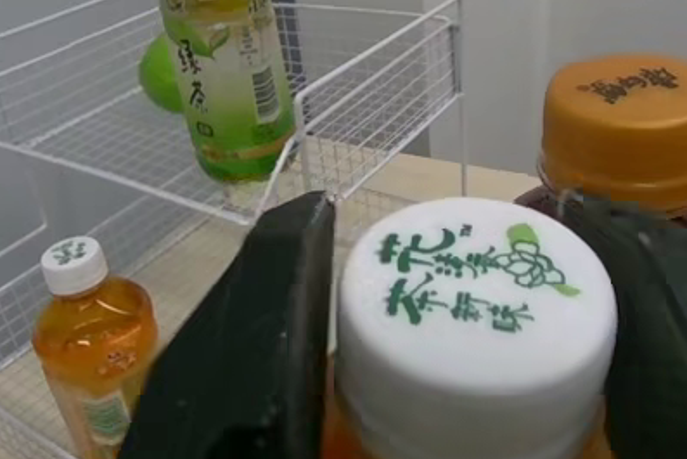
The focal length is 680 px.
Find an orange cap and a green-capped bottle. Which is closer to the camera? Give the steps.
Orange cap: at (634, 120), depth ≈ 11.0 cm
Green-capped bottle: at (218, 11), depth ≈ 36.1 cm
Comparison: 11.0 < 36.1
Closer: orange cap
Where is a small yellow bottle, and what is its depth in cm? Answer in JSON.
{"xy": [96, 340], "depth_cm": 34.7}
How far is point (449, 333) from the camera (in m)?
0.069
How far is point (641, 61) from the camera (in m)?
0.127
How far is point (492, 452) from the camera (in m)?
0.069
